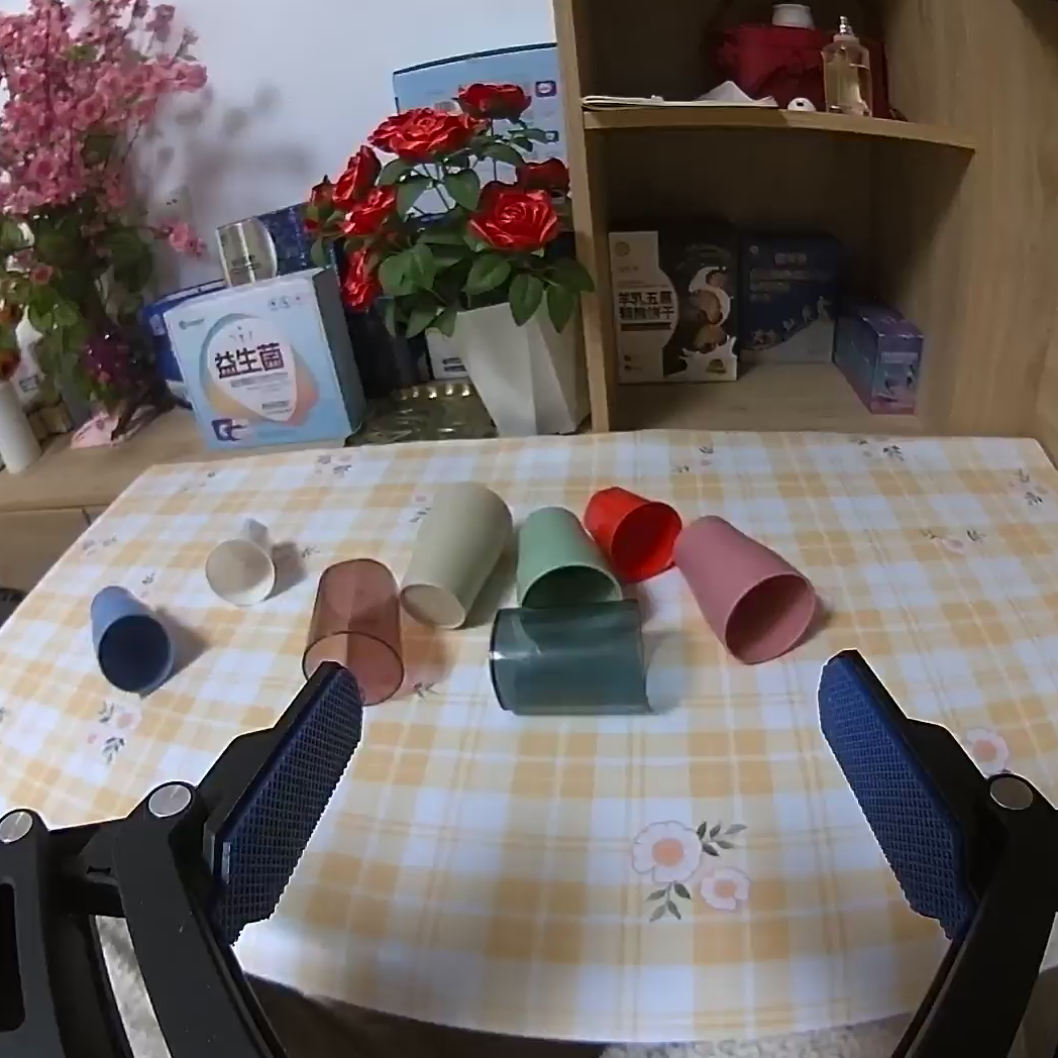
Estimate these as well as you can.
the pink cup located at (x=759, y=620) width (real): 6.3 cm
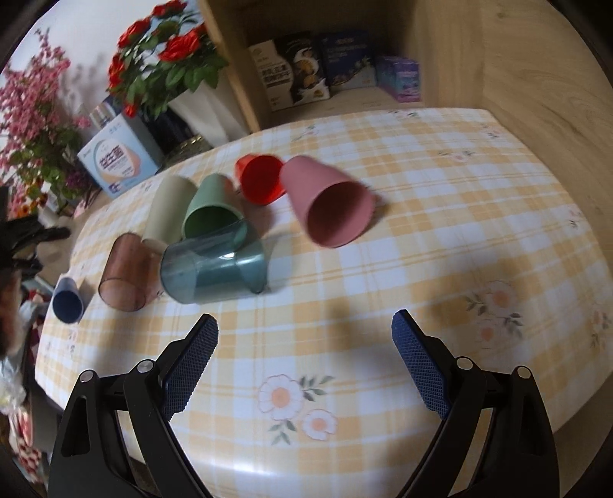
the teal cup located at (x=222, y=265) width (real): 6.3 cm
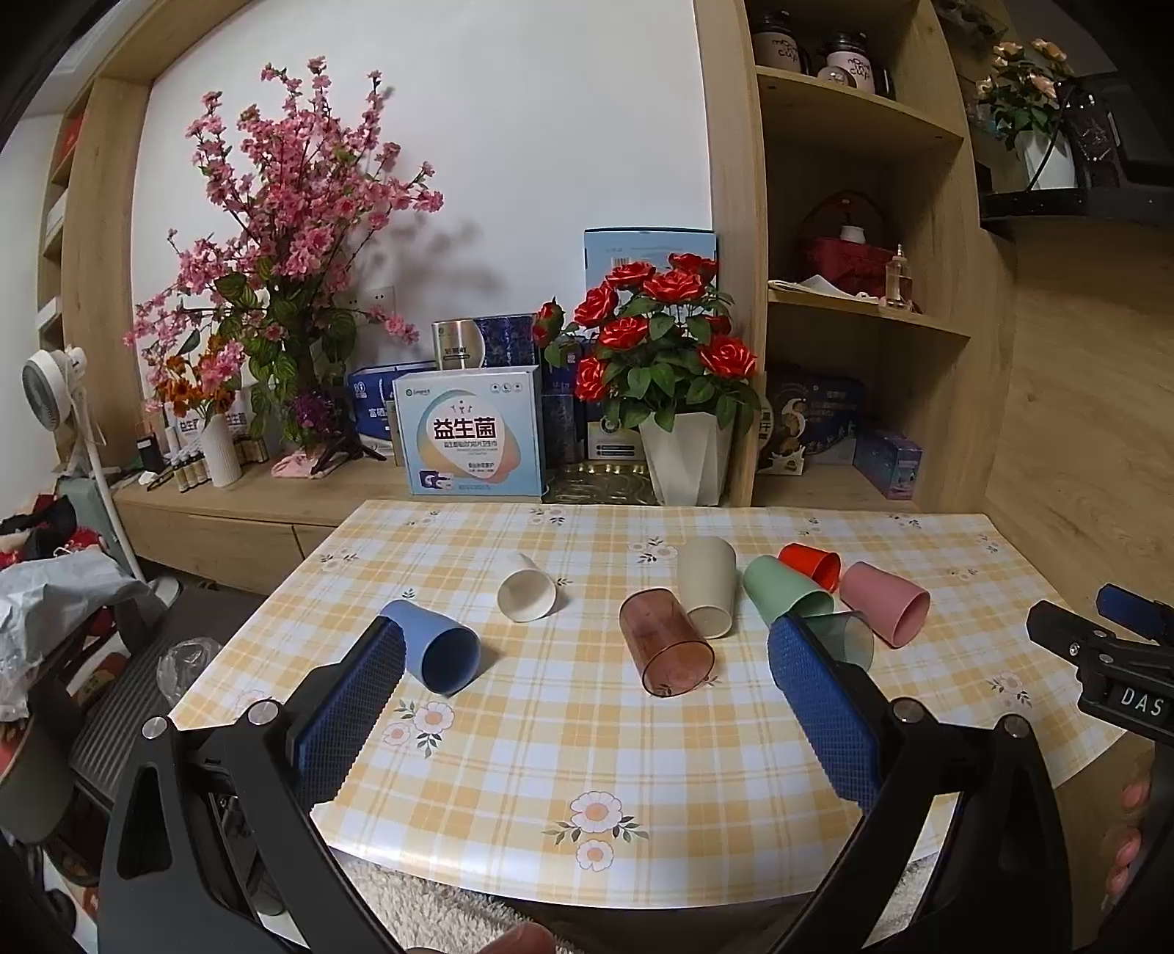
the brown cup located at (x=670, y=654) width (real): 6.2 cm
